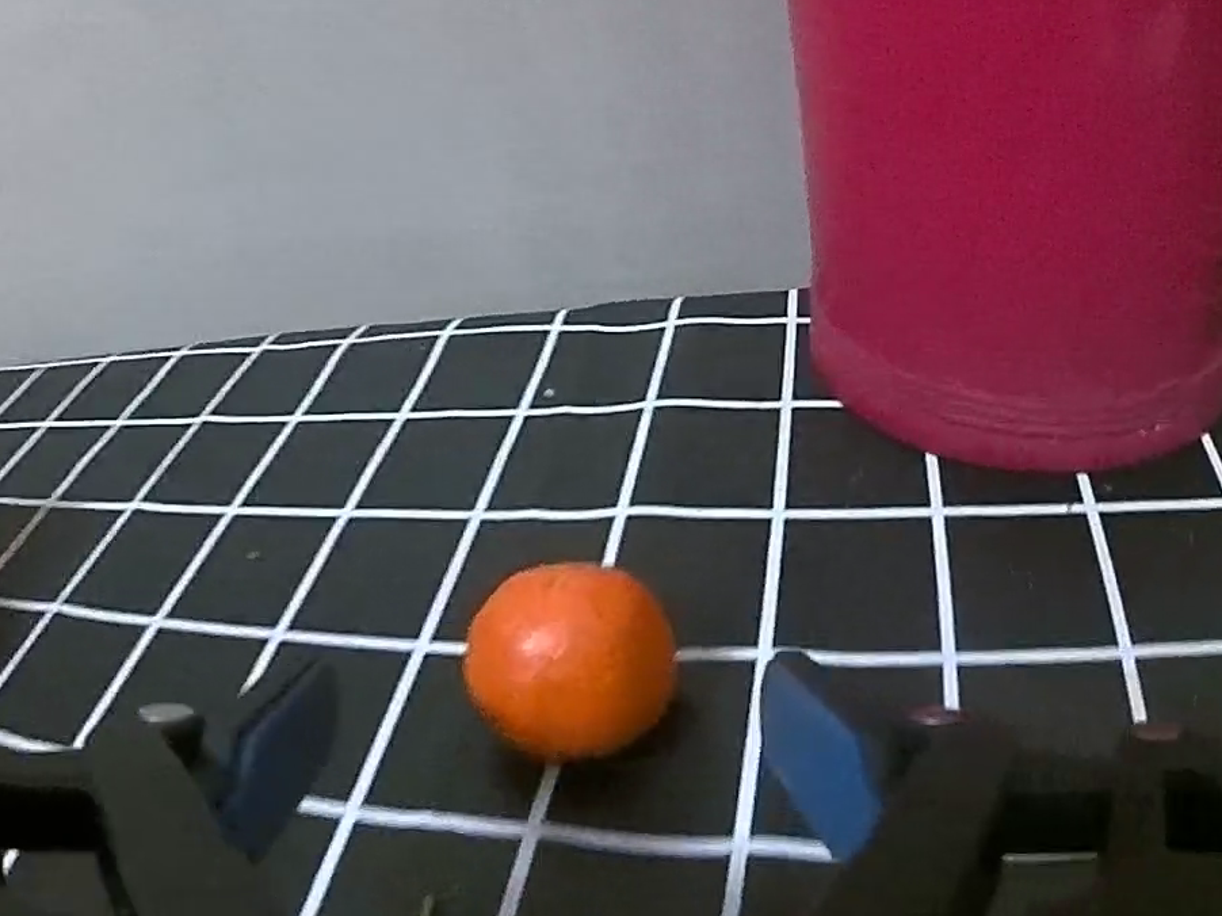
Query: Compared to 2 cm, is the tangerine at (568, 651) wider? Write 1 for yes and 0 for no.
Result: 1
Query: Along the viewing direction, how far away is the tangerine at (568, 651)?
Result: 17.5 cm
